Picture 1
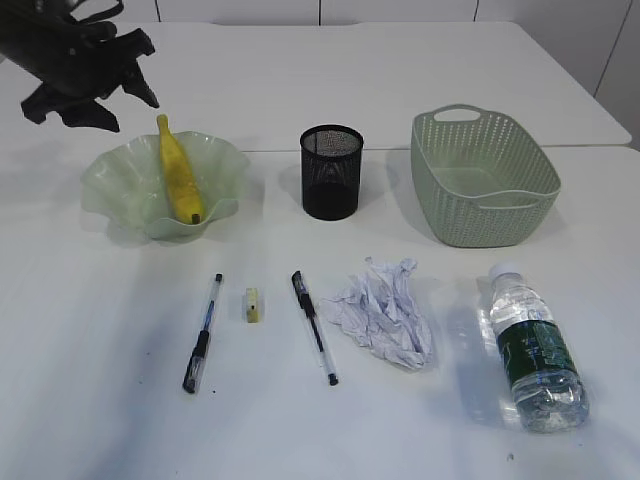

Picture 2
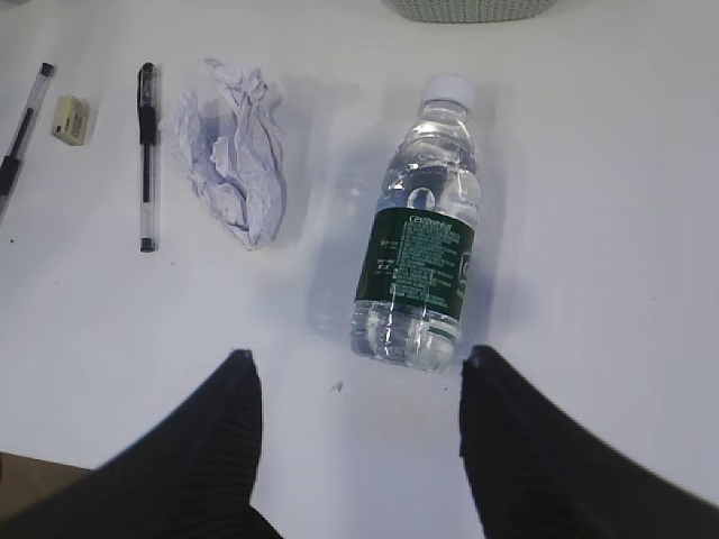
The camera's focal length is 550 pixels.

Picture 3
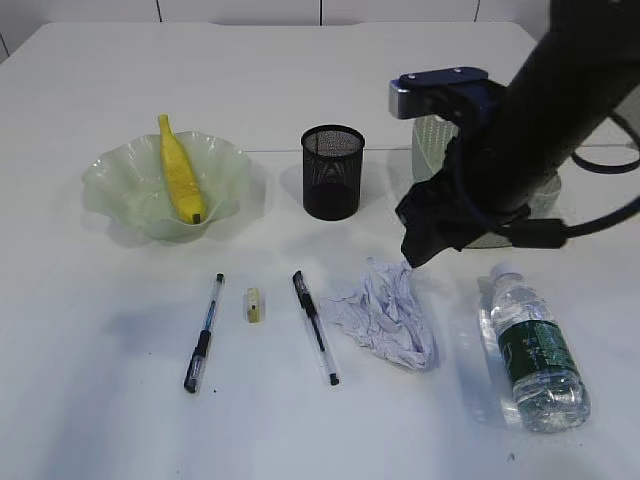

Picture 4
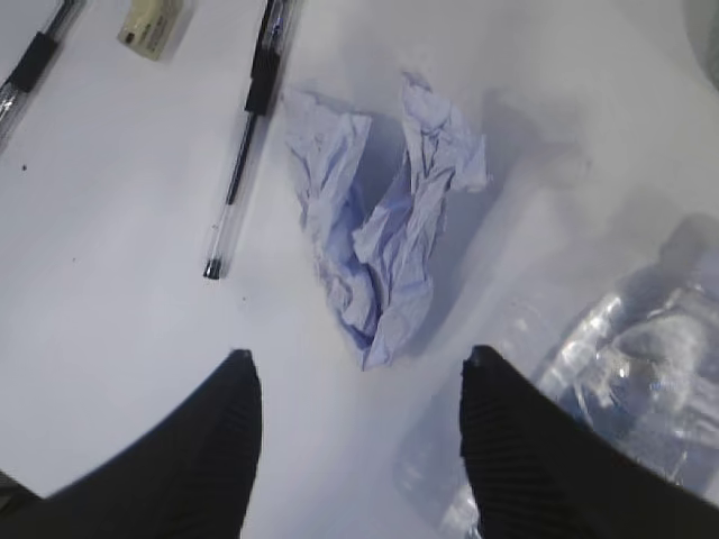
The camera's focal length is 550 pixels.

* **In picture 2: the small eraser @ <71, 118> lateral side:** left
